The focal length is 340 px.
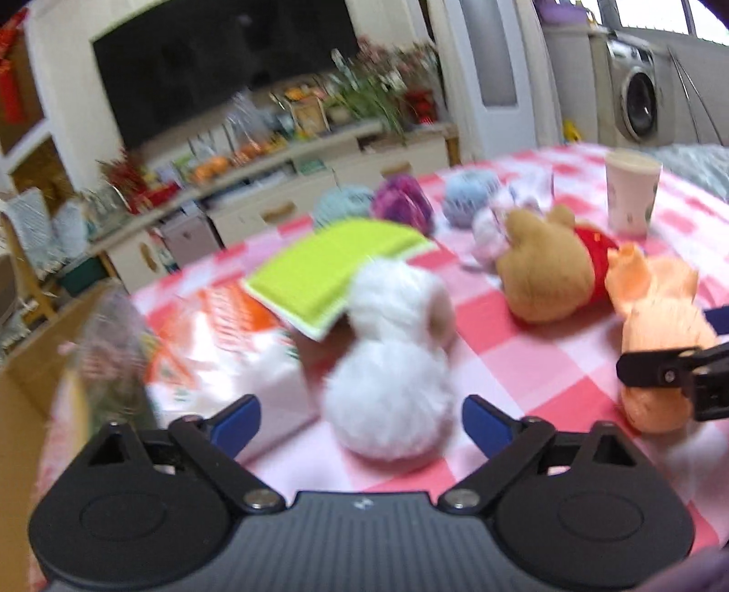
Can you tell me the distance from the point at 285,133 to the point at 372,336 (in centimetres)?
141.0

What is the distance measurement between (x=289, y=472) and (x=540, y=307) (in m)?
0.180

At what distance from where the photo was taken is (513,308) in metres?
0.210

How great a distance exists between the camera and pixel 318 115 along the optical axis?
1243 mm

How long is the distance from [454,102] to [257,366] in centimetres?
152.7

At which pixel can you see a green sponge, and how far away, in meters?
(333, 269), 0.211 meters

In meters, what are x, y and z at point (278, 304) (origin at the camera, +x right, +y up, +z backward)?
(-0.052, 0.010, -0.204)

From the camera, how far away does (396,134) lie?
1303 millimetres

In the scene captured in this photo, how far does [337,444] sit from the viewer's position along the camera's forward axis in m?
0.185

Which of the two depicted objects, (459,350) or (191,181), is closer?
(459,350)

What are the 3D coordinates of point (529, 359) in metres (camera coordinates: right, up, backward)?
(0.104, -0.025, -0.194)

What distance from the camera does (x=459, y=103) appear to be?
4.017ft

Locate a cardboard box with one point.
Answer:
(28,378)

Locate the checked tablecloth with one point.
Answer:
[524,364]

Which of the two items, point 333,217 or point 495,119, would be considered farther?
point 495,119

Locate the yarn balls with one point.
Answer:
(401, 201)

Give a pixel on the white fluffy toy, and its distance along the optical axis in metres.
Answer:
(392, 364), 0.158 metres

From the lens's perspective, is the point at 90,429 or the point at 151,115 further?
the point at 151,115

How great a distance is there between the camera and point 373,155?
128.9 cm

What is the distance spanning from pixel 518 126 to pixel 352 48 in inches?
32.47

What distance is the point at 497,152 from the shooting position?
4.307ft

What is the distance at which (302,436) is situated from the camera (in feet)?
0.638
